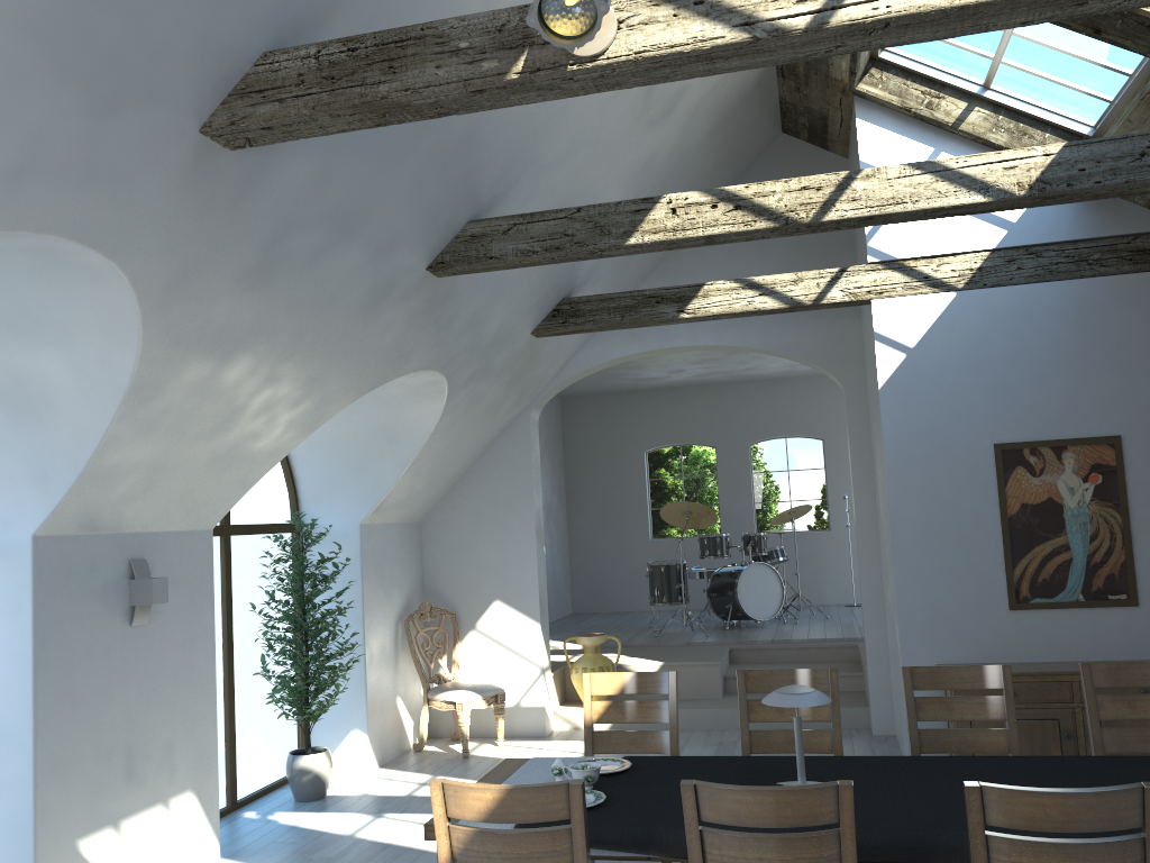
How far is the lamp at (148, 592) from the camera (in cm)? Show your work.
Edges: (142, 558), (145, 624)
Actual span: about 32.7 cm
Apparent span = sqrt((145 - 142)^2 + (624 - 558)^2) = 66 px
Focal length: about 1000 px
Depth = focal length * actual span / apparent span = 1000 * 32.7 / 66 = 495.5 cm
